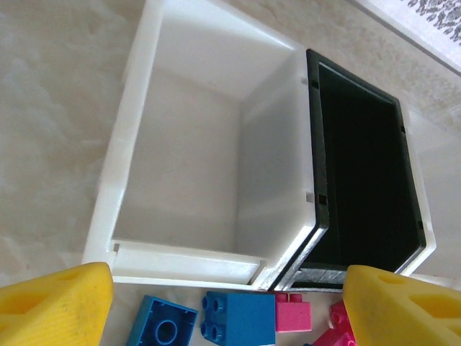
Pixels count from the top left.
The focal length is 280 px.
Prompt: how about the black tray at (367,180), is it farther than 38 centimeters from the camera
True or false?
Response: False

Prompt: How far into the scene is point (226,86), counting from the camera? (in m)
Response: About 0.263 meters

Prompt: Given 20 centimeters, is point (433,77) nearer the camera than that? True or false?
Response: False

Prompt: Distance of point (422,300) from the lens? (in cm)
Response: About 7.0 centimeters

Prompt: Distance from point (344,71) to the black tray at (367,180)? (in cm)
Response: About 10.5 centimeters

